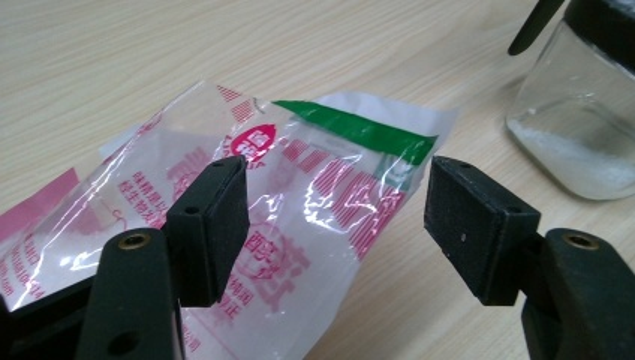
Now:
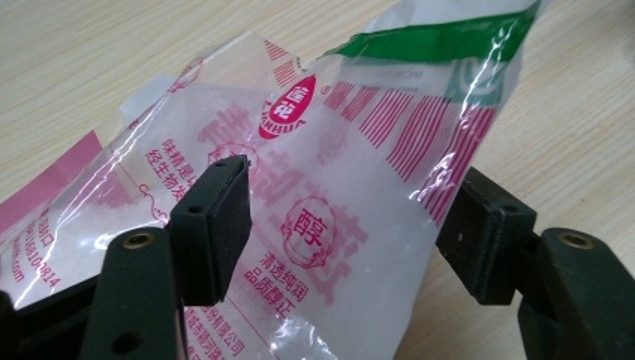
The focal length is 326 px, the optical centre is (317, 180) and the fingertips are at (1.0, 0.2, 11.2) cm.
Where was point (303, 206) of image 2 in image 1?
[256, 229]
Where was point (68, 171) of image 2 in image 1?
[46, 203]
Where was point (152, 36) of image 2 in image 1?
[123, 78]
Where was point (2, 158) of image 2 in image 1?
out of view
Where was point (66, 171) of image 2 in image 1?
[44, 203]
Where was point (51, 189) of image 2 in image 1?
[27, 220]
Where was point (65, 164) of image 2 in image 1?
[43, 196]
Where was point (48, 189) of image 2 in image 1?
[25, 218]
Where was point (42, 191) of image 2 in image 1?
[19, 219]
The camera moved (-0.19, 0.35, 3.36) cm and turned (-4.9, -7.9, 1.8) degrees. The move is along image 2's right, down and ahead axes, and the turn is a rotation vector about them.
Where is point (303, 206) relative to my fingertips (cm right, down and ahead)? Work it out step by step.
In image 1: (256, 229)
Lens distortion: small
Corrected for the turn = (256, 229) rotated by (4.9, 7.9, -1.8) degrees = (303, 201)
Shift in y = 201 - 206 = -5 px, too small to triangulate
Depth by eye: about 11.6 cm
Right of the camera = (x - centre x) * depth / focal length = (303 - 317) * 11.6 / 326 = -0.5 cm
Down from the camera = (y - centre y) * depth / focal length = (206 - 180) * 11.6 / 326 = 0.9 cm
From the fingertips = (right, down, depth) - fingertips = (-0.5, 0.9, 11.6) - (1.0, 0.2, 11.2) = (-1.5, 0.7, 0.4) cm
Between the fingers? yes
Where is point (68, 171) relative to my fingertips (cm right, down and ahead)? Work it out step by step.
In image 1: (46, 203)
Lens distortion: small
Corrected for the turn = (46, 203) rotated by (4.9, 7.9, -1.8) degrees = (116, 181)
Shift in x = 116 - 68 = 48 px
Pixels from centre = 116 - 317 = -201 px
Depth = (focal length * move right - pixels from centre * move ahead) / shift = (326 * (-0.19) - (-201) * 3.36) / 48 = (-61.94 - (-675.36)) / 48 = 613.42 / 48 = 12.8 cm
Right of the camera = (x - centre x) * depth / focal length = (68 - 317) * 12.8 / 326 = -9.8 cm
Down from the camera = (y - centre y) * depth / focal length = (171 - 180) * 12.8 / 326 = -0.4 cm
From the fingertips = (right, down, depth) - fingertips = (-9.8, -0.4, 12.8) - (1.0, 0.2, 11.2) = (-10.8, -0.6, 1.6) cm
Between the fingers? no
